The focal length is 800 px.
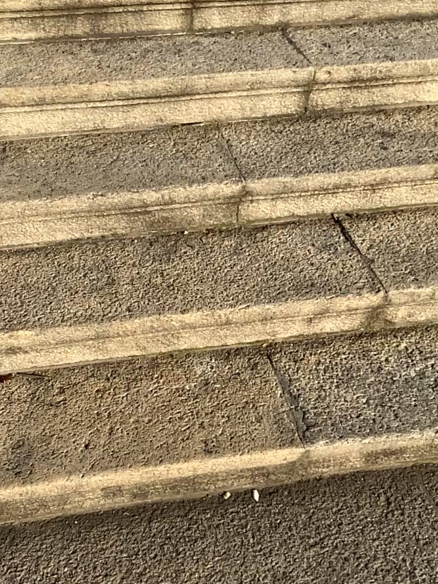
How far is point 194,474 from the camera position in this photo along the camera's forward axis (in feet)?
5.06

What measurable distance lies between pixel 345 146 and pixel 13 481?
1.17 metres

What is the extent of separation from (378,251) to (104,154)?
0.71 meters

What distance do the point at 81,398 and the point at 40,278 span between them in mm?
309

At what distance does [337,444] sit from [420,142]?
889mm

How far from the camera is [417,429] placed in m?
1.63

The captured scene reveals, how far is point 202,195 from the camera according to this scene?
1.90 meters

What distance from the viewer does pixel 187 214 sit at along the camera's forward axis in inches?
75.0

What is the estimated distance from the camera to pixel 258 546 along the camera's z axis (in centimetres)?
152

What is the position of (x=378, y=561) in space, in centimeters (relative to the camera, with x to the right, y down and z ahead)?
(30, 51, 149)

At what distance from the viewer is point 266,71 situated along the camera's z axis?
213 centimetres

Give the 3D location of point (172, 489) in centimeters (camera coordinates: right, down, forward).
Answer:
(-9, 39, 156)

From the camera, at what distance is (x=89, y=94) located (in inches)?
80.9

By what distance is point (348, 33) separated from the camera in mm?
2315

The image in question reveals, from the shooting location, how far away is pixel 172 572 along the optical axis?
146cm

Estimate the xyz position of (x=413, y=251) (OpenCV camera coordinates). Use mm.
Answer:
(457, -93, 1916)
